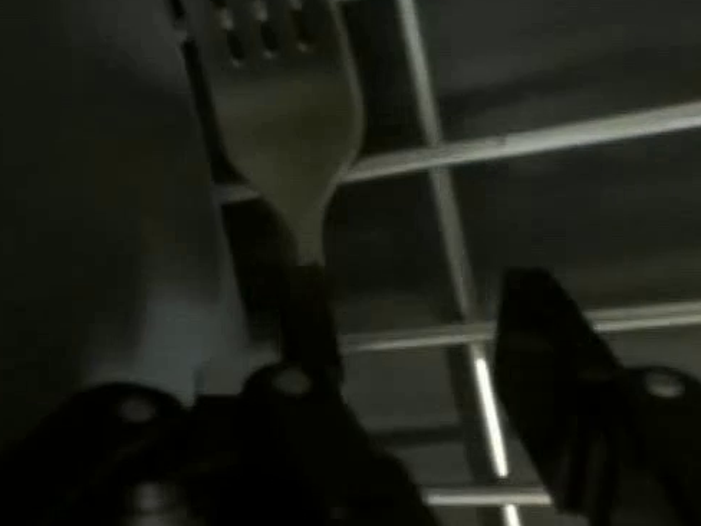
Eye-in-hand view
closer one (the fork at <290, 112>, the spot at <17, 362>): spot at <17, 362>
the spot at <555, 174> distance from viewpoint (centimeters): 19
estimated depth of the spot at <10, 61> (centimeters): 13
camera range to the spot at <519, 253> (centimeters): 19
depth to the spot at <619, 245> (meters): 0.19
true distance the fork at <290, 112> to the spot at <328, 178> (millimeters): 13
